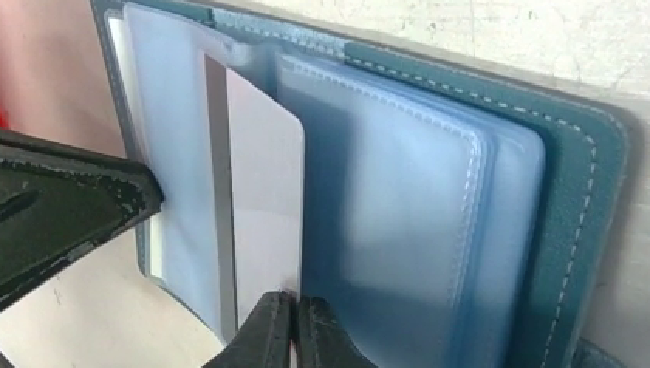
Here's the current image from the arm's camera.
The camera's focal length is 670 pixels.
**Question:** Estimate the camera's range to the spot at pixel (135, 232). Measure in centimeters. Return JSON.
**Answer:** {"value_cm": 24.8}

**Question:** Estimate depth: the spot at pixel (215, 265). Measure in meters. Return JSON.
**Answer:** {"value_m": 0.186}

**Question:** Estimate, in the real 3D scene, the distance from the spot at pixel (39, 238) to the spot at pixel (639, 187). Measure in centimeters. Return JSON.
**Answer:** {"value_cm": 16.5}

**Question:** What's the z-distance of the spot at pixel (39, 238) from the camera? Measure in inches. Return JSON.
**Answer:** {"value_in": 7.8}

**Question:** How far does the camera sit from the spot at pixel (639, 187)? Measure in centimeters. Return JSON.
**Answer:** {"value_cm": 10.4}

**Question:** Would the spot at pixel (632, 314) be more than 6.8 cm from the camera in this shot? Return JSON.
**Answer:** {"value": true}

